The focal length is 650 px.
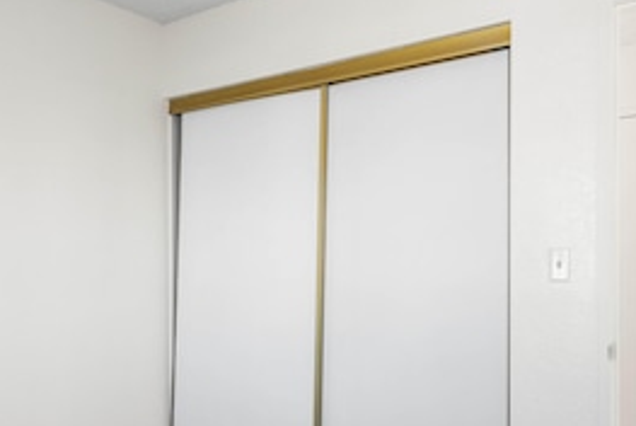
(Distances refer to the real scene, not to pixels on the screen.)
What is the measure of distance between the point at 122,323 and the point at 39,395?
1.73 feet

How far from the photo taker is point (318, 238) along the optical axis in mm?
2880

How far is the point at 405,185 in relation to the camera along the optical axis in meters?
2.66

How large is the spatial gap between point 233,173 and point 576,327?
5.83 feet

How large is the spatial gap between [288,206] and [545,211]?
120 cm

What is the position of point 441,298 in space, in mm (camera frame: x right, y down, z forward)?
(488, 347, 2531)

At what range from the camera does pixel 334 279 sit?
2823mm

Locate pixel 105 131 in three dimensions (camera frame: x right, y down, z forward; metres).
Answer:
(-1.02, -0.37, 3.17)

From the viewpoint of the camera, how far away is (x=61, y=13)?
9.87ft

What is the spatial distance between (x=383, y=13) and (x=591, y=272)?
52.2 inches

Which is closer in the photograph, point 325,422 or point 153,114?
point 325,422

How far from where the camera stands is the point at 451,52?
8.24 ft

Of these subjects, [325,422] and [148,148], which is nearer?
[325,422]

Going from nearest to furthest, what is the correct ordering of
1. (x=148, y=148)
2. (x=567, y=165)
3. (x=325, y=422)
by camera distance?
(x=567, y=165) → (x=325, y=422) → (x=148, y=148)

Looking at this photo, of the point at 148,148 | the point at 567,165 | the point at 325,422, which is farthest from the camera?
the point at 148,148

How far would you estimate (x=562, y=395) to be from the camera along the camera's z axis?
213 cm

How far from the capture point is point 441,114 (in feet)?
8.50

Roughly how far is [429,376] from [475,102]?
1078 millimetres

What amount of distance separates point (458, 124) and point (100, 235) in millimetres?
1732

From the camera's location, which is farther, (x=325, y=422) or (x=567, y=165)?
(x=325, y=422)

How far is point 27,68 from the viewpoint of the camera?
2853 mm

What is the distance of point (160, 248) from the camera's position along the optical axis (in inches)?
134

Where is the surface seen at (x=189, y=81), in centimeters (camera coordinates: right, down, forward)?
(-65, -65, 338)
